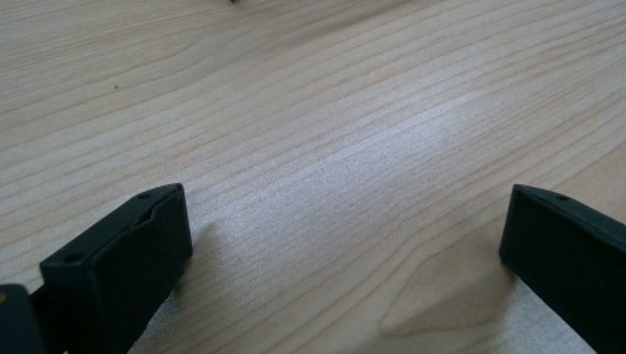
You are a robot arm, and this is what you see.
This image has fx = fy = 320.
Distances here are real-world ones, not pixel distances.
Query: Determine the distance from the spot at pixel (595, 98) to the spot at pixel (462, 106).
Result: It's about 2.1 in.
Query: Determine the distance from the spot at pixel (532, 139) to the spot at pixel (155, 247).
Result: It's about 4.9 in.
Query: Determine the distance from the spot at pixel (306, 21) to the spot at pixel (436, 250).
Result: It's about 4.3 in.
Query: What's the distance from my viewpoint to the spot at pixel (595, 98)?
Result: About 4.8 in from the camera.
